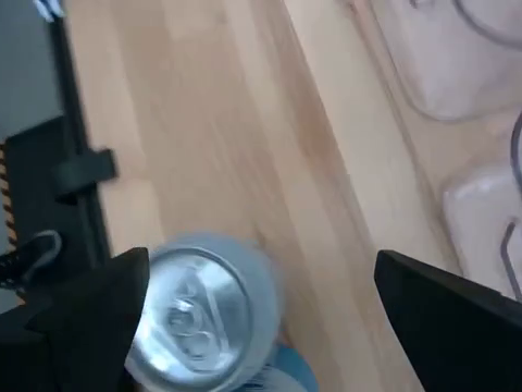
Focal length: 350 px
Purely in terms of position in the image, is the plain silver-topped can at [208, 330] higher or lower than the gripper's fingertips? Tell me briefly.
The plain silver-topped can at [208, 330] is lower in the image.
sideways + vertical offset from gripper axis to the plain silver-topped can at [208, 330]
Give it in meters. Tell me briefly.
Move 0.019 meters left and 0.034 meters down.
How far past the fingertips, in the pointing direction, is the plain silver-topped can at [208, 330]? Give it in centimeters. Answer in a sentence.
Measured along the approach axis, the fingertips are short of the plain silver-topped can at [208, 330] by 0.7 centimeters.
